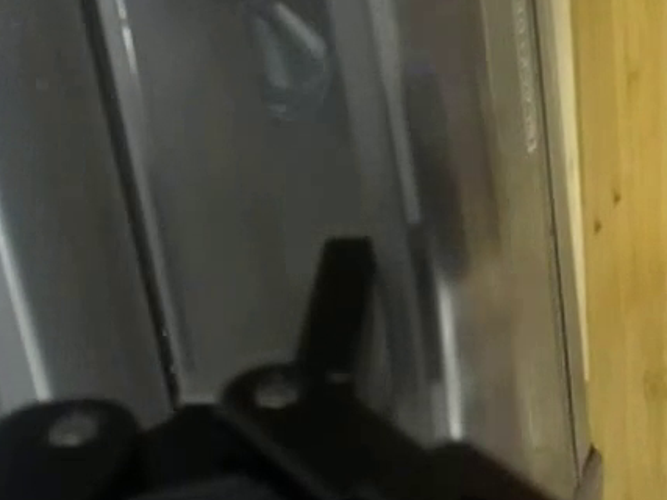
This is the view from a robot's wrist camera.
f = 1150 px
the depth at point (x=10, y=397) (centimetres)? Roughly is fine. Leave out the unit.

21

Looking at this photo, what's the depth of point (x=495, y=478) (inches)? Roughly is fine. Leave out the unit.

4

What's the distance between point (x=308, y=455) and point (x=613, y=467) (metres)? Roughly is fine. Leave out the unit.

0.36

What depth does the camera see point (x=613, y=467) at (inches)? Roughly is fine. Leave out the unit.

17

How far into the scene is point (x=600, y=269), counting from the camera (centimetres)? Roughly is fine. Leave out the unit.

41

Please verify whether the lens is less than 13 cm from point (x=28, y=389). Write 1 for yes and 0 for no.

0

